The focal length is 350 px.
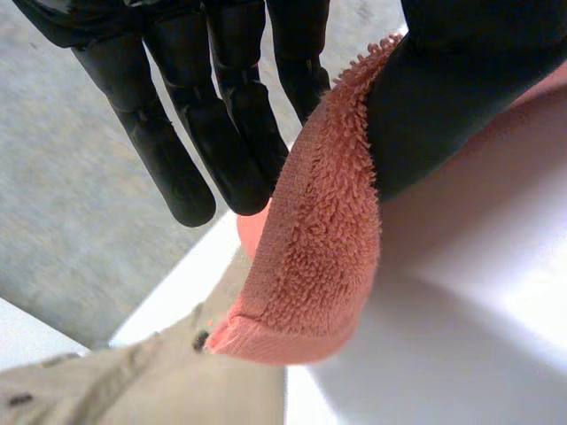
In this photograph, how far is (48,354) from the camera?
521mm

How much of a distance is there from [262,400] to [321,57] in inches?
23.41

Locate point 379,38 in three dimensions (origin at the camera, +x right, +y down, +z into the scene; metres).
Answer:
(0.184, -0.342, 0.666)

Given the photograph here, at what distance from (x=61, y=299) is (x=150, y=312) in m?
0.163

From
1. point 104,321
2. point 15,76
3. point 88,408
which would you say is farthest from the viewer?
point 104,321

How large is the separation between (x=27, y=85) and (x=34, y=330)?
36.9cm

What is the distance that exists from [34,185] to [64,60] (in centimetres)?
19.3

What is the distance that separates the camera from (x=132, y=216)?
22.93 inches

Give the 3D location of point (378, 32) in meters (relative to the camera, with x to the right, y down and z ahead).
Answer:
(0.181, -0.352, 0.663)

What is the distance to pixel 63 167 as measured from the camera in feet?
1.756

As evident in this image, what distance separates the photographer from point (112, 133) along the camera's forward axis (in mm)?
548

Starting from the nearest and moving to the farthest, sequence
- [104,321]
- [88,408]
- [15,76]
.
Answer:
1. [88,408]
2. [15,76]
3. [104,321]

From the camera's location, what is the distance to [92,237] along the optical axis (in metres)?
0.568

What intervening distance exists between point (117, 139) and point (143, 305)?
0.281 m

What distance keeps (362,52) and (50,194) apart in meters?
0.598

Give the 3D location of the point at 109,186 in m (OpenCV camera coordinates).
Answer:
(-0.284, -0.047, 0.562)

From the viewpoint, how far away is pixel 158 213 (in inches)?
23.42

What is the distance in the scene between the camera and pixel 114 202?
0.569 m

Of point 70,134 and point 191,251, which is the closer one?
point 70,134

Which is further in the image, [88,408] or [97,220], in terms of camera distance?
[97,220]

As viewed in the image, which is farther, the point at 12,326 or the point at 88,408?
the point at 12,326

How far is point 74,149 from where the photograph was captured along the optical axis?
21.07 inches

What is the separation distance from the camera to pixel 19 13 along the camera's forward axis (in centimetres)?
48.4
